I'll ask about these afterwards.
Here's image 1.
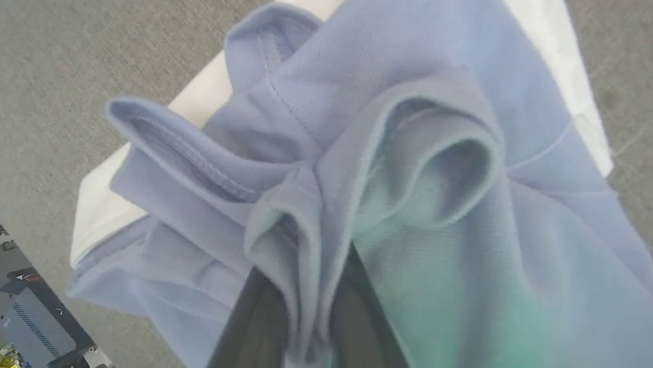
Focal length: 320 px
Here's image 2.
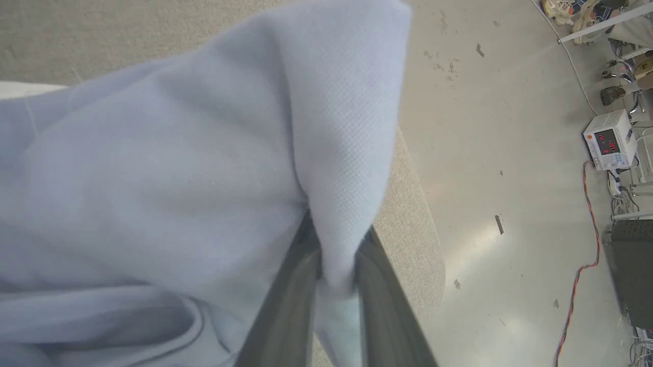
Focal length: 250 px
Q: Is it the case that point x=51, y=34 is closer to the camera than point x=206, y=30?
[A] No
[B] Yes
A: [B]
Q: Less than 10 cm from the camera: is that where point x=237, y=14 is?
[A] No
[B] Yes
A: [A]
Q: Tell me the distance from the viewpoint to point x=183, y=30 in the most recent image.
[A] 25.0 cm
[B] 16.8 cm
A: [B]
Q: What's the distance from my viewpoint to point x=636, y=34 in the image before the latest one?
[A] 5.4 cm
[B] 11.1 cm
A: [B]
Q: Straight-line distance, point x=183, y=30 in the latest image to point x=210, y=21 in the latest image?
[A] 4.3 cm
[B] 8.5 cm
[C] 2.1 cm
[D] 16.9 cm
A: [C]
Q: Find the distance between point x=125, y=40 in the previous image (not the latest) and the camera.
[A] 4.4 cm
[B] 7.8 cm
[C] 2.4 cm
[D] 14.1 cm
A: [D]
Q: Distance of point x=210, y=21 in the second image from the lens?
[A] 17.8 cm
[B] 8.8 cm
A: [A]
